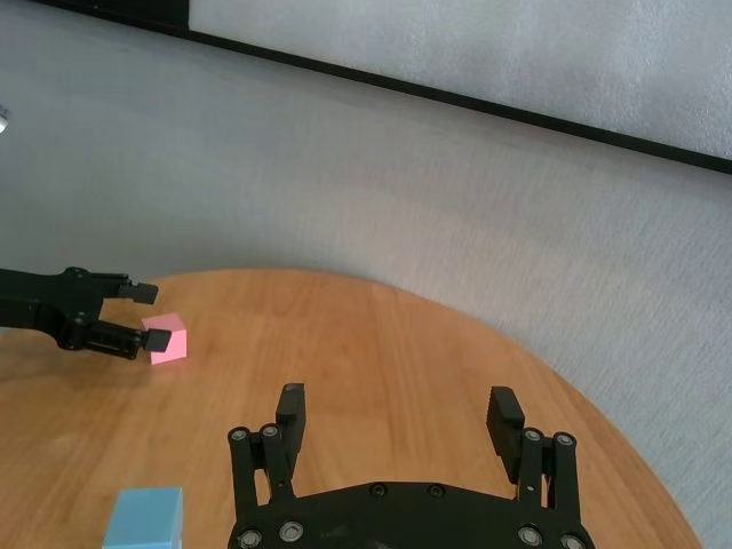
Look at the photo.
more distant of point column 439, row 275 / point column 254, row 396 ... point column 439, row 275
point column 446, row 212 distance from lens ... 53.6 centimeters
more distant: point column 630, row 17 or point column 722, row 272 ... point column 722, row 272
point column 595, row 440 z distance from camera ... 40.9 centimeters
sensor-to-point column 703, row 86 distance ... 37.5 centimeters
